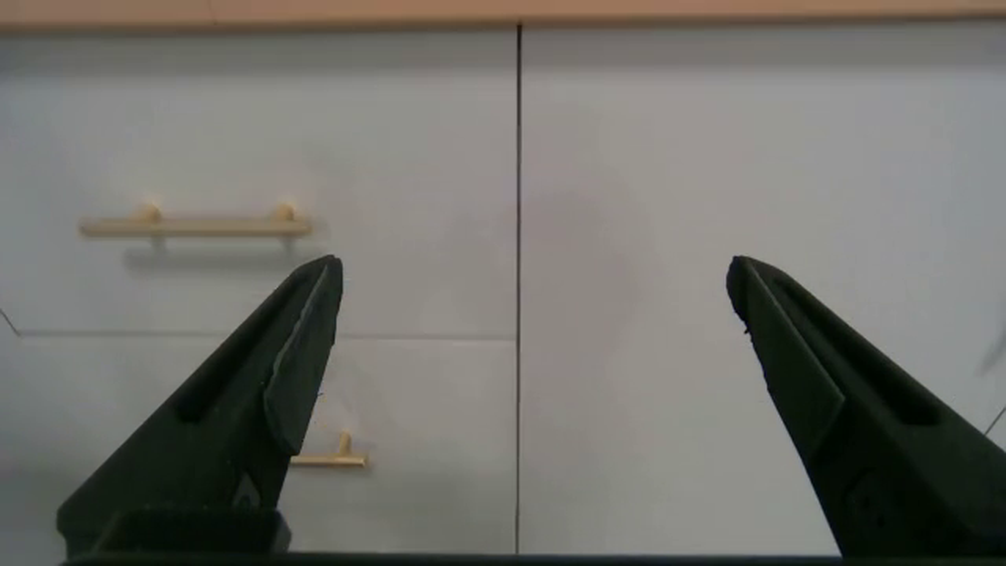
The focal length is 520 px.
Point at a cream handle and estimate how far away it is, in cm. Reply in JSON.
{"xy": [142, 227], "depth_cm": 32.3}
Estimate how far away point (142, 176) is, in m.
0.326
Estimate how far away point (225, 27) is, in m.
0.265
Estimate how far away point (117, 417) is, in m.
0.474
